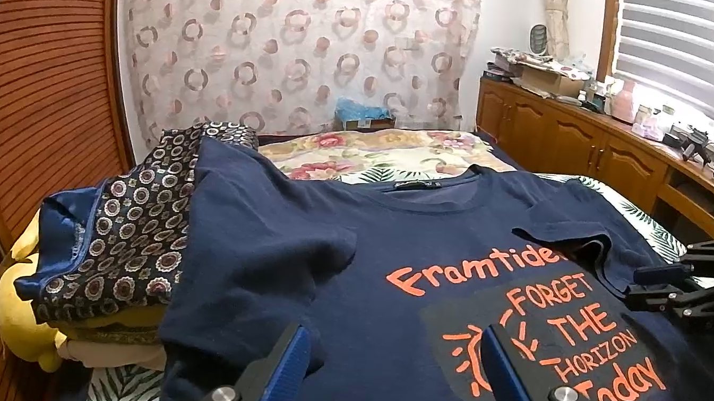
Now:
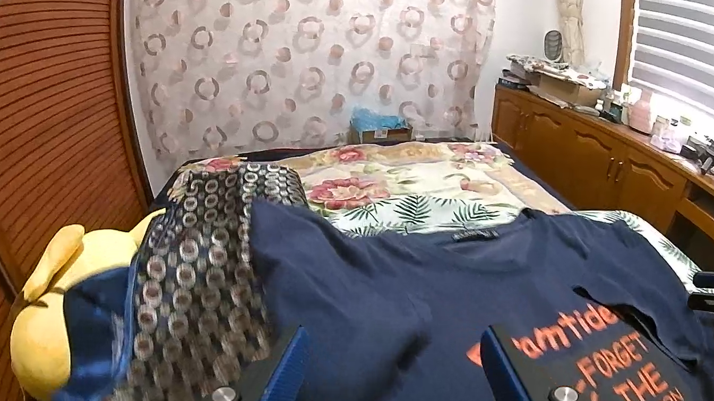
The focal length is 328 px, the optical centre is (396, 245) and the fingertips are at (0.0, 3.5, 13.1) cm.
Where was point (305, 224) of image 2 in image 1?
[247, 158]
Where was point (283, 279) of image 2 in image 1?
[210, 184]
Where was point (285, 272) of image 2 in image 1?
[213, 180]
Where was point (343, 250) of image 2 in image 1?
[282, 185]
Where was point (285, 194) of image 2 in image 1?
[237, 140]
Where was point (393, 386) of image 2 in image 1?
[305, 296]
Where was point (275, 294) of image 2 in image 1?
[201, 193]
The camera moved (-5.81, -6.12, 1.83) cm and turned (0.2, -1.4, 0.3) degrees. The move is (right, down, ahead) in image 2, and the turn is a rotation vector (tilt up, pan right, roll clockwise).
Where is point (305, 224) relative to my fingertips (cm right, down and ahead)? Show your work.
In image 1: (247, 158)
Lens distortion: too large to triangulate
Depth by eye ≈ 25.3 cm
Right of the camera ≈ -7.3 cm
Down from the camera ≈ -1.7 cm
Offset = (right, down, depth) − fingertips = (-7.3, -1.7, 25.3) − (0.0, 3.5, 13.1) = (-7.3, -5.2, 12.2) cm
Between the fingers? no
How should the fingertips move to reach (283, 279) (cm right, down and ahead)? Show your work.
In image 1: (210, 184)
Lens distortion: too large to triangulate
Depth by eye ≈ 18.4 cm
Right of the camera ≈ -6.6 cm
Down from the camera ≈ 2.0 cm
Offset = (right, down, depth) − fingertips = (-6.6, 2.0, 18.4) − (0.0, 3.5, 13.1) = (-6.6, -1.5, 5.3) cm
Between the fingers? no
